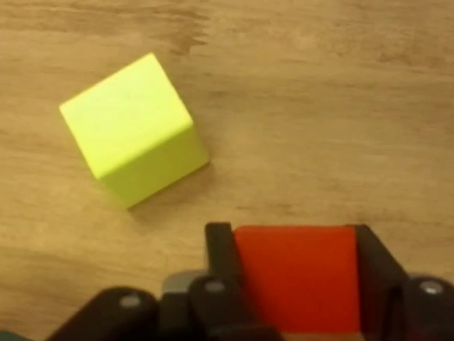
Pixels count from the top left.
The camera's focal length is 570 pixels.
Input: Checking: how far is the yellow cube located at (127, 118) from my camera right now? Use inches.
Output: 6.8
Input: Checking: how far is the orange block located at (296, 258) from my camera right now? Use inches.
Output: 6.1
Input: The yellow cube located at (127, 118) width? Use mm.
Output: 34
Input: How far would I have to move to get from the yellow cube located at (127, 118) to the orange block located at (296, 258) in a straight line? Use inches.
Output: 2.6
